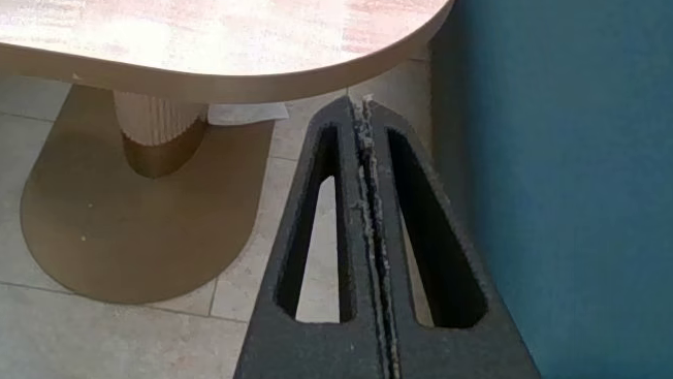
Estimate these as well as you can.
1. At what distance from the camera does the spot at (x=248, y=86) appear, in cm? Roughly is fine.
32 centimeters
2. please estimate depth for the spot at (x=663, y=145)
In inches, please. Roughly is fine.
30 inches
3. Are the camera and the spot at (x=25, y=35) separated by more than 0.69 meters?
No
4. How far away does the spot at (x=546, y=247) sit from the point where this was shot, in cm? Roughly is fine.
66 centimeters
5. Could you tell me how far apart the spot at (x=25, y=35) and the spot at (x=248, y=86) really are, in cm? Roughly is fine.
11 centimeters
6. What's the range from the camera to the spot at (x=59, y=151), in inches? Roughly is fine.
45 inches
